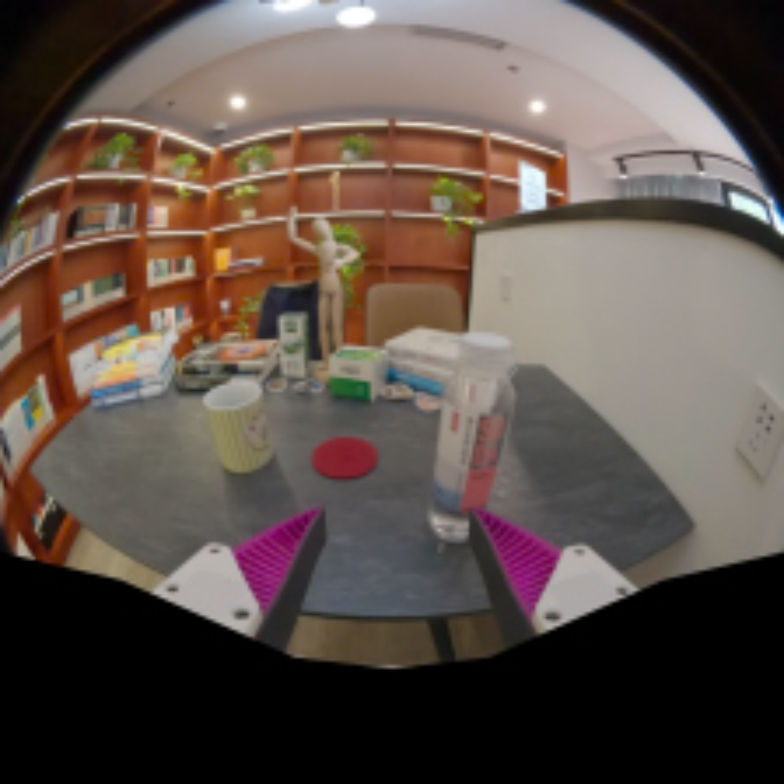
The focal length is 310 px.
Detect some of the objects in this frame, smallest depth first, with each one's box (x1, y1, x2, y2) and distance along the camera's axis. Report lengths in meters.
- clear plastic bottle: [427, 332, 514, 542], 0.206 m
- yellow striped cup: [203, 382, 273, 472], 0.344 m
- red round coaster: [312, 438, 378, 480], 0.388 m
- wooden mannequin figure: [287, 206, 357, 371], 0.515 m
- green white box: [329, 346, 388, 402], 0.518 m
- green white box: [276, 312, 308, 378], 0.577 m
- brown chair: [364, 284, 466, 346], 1.141 m
- green potted plant: [234, 144, 273, 175], 1.751 m
- green potted plant: [340, 133, 371, 164], 1.816 m
- green potted plant: [224, 182, 262, 220], 1.924 m
- green potted plant: [430, 175, 483, 238], 1.977 m
- green potted plant: [332, 224, 368, 308], 2.104 m
- book: [214, 248, 234, 273], 2.146 m
- green potted plant: [238, 290, 266, 340], 2.406 m

